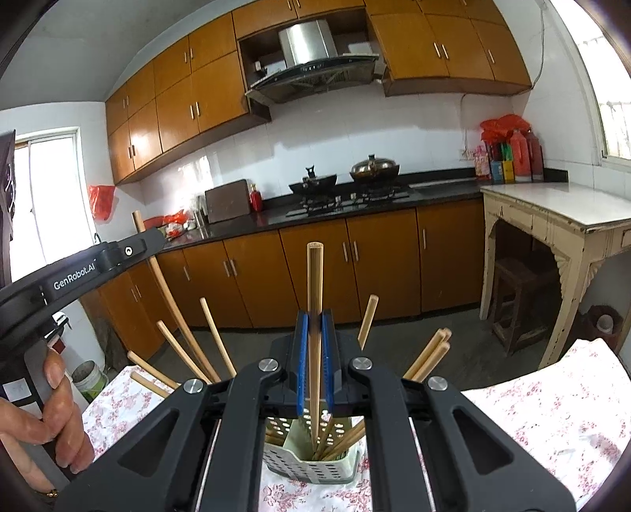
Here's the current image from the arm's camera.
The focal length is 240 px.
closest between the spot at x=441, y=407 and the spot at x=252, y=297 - the spot at x=441, y=407
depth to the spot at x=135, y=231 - 2.0 m
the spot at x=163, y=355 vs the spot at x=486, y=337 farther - the spot at x=163, y=355
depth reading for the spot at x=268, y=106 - 1.6 m
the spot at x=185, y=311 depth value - 1.7 m
